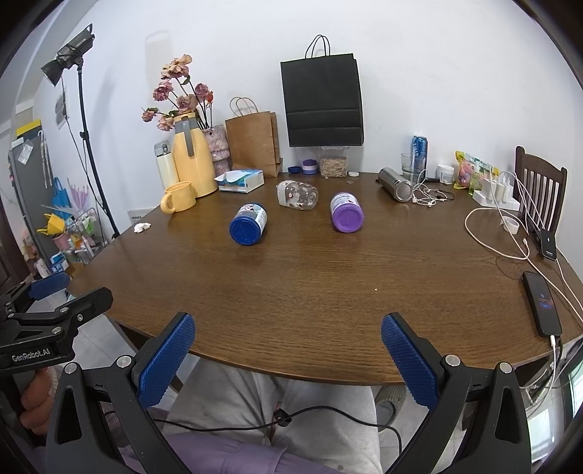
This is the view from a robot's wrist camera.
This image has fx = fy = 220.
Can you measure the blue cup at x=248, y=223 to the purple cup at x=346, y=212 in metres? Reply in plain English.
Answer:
From the blue cup at x=248, y=223 to the purple cup at x=346, y=212 it is 0.187 metres.
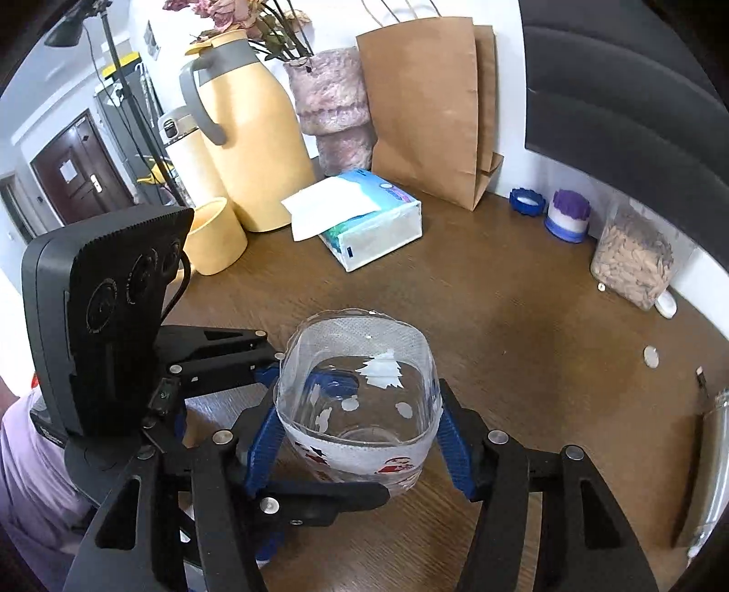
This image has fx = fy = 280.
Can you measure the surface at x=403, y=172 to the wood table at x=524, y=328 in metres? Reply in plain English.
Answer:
From the surface at x=403, y=172 to the wood table at x=524, y=328 it is 0.303 metres.
